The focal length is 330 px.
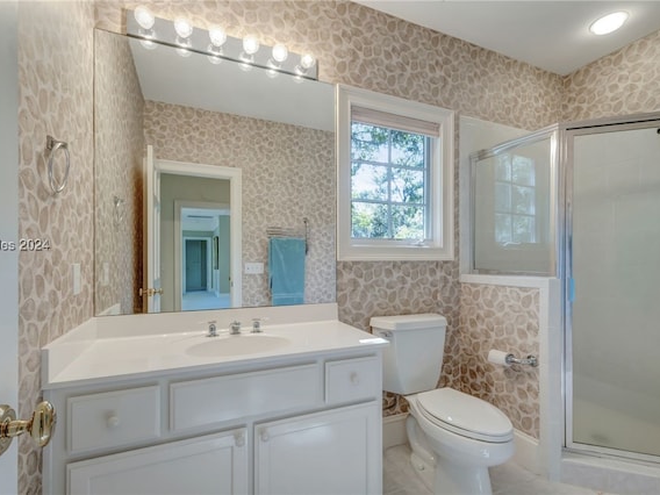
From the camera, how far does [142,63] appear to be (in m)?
1.52

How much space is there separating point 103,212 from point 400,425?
1947 millimetres

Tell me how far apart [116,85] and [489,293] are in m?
2.22

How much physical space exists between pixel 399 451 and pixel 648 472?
1208 mm

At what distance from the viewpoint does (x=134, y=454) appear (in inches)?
40.0

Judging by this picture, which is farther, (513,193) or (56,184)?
(513,193)

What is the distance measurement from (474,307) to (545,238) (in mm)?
579

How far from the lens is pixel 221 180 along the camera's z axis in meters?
1.64

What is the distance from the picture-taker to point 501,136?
2392 millimetres

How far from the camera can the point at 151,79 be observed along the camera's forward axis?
154 cm

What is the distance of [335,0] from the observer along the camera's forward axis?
6.16 feet

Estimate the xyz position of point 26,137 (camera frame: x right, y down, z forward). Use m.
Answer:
(-0.77, -0.28, 0.85)

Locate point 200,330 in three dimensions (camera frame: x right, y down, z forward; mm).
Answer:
(-599, 384, 1544)

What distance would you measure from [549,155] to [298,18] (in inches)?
63.7

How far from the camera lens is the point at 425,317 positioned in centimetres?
191

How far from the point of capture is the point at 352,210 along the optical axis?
197cm

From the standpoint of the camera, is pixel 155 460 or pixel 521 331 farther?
pixel 521 331

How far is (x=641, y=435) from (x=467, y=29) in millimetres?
2586

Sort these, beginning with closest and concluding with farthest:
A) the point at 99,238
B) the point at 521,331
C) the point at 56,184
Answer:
the point at 56,184, the point at 99,238, the point at 521,331

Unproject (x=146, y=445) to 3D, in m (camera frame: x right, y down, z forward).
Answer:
(-0.57, 0.62, 1.04)

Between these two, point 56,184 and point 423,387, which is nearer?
point 56,184

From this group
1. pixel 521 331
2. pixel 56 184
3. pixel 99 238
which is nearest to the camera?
pixel 56 184

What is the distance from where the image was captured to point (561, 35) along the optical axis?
2.18 metres
